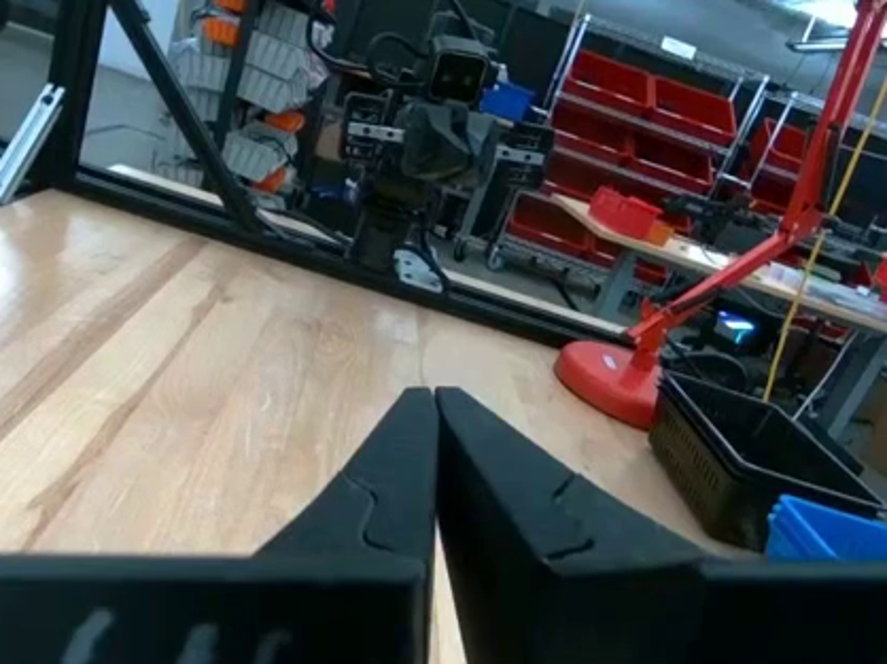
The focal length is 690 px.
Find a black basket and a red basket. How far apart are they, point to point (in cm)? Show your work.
Black basket: pixel (707, 429), depth ≈ 49.8 cm
Red basket: pixel (692, 111), depth ≈ 361.9 cm
Difference in the image plane ≈ 183.6 cm
Depth difference = 361.9 − 49.8 = 312.1 cm
Straight-line distance = √(difference in the image plane² + depth difference²) = √(183.6² + 312.1²) = 362.1 cm
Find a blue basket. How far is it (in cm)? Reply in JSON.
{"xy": [815, 533], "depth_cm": 37.1}
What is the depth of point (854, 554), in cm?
41.2
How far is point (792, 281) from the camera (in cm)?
250.8
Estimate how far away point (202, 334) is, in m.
0.529
